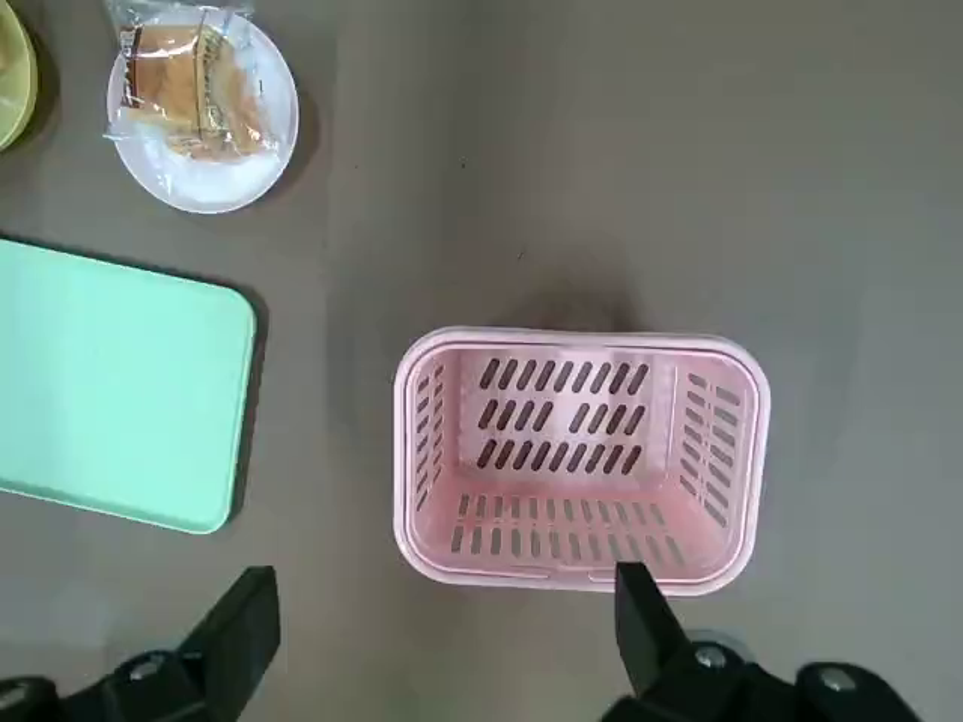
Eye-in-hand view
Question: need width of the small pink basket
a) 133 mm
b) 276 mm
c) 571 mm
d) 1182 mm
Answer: b

